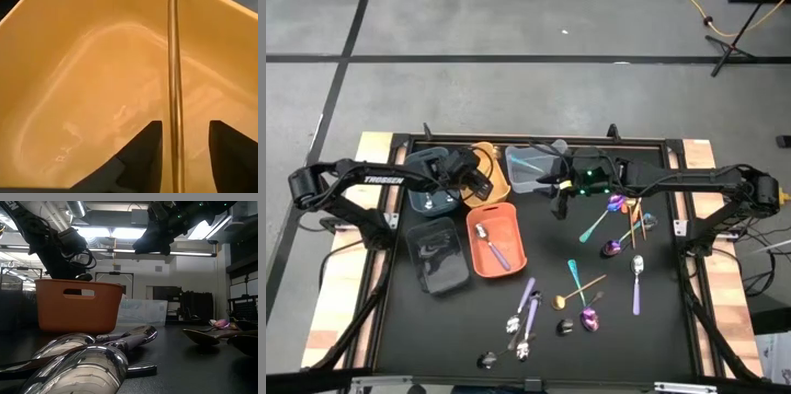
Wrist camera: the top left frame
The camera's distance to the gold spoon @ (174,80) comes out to 16.1 cm.
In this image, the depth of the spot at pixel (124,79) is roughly 16.9 cm.
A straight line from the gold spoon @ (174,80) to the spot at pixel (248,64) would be 4.2 cm long.
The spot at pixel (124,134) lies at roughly 16.0 cm from the camera.
